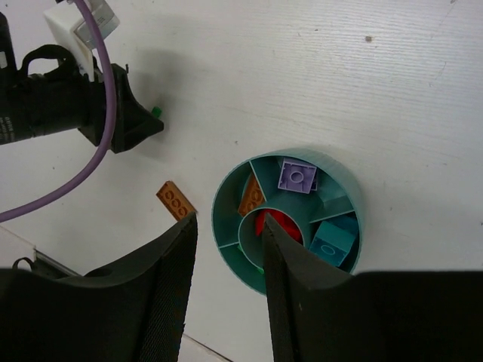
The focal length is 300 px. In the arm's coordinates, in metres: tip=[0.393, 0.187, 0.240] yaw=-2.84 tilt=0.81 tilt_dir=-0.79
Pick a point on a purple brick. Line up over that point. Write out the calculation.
Purple brick: pixel (297, 175)
Where the gripper would land: (305, 176)
Error right in the picture ≈ -0.007 m
Error up in the picture ≈ 0.000 m
Picture right, in the arm's axes = (cos(yaw), sin(yaw)) = (cos(-2.84), sin(-2.84)) = (-0.955, -0.297)
Picture up, in the arm's axes = (-sin(yaw), cos(yaw)) = (0.297, -0.955)
Move = error right · picture right + error up · picture up = -0.007 · (-0.955, -0.297) + 0.000 · (0.297, -0.955) = (0.007, 0.002) m
New position = tip + move = (0.393, 0.187) + (0.007, 0.002) = (0.400, 0.189) m
Length of the move = √(0.007² + 0.002²) = 0.007 m
Lined up to begin with (within 0.02 m)? 0.007 < 0.02, so yes
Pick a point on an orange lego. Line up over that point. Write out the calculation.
Orange lego: pixel (170, 195)
Where the gripper would land: (305, 176)
Error right in the picture ≈ -0.214 m
Error up in the picture ≈ -0.053 m
Picture right, in the arm's axes = (cos(yaw), sin(yaw)) = (cos(-2.84), sin(-2.84)) = (-0.955, -0.297)
Picture up, in the arm's axes = (-sin(yaw), cos(yaw)) = (0.297, -0.955)
Move = error right · picture right + error up · picture up = -0.214 · (-0.955, -0.297) + (-0.053) · (0.297, -0.955) = (0.189, 0.114) m
New position = tip + move = (0.393, 0.187) + (0.189, 0.114) = (0.582, 0.301) m
Length of the move = √(0.189² + 0.114²) = 0.221 m
Lined up to begin with (within 0.02 m)? 0.221 ≥ 0.02, so no
